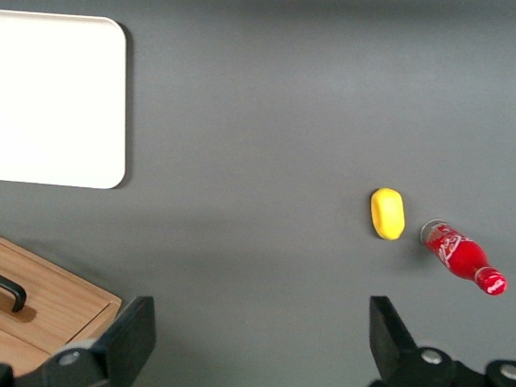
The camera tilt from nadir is 12 degrees.
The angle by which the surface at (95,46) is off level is 1 degree.
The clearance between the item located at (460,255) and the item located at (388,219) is 4 cm.
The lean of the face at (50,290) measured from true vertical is 7 degrees.
